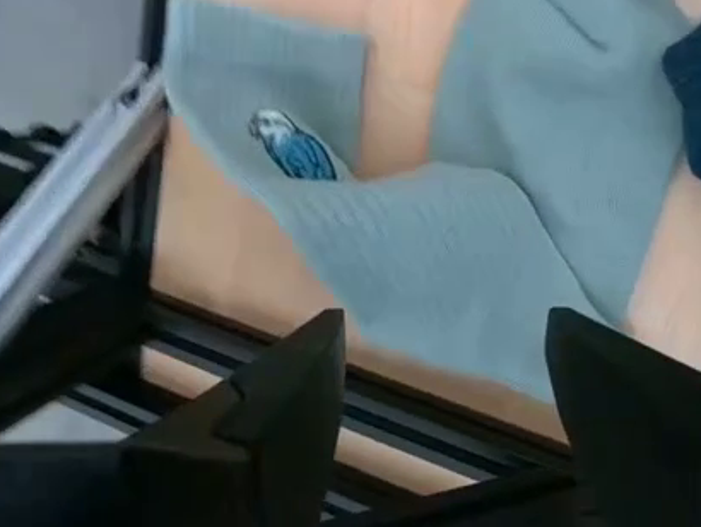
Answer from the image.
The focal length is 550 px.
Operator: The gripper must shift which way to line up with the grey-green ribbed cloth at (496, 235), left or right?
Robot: right
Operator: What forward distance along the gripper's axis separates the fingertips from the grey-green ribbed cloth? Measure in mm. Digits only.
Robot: 126
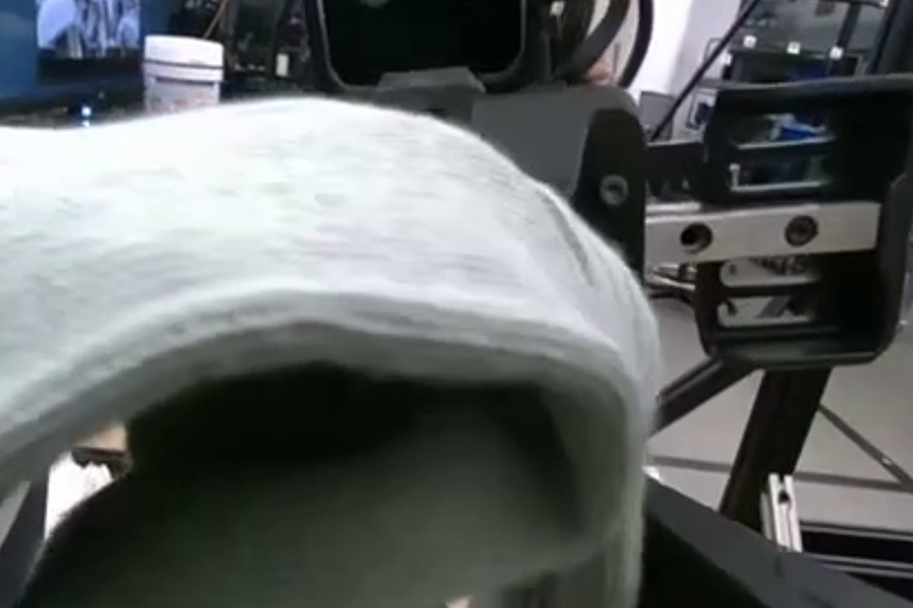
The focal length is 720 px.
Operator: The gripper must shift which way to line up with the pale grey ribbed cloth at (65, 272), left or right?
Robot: left
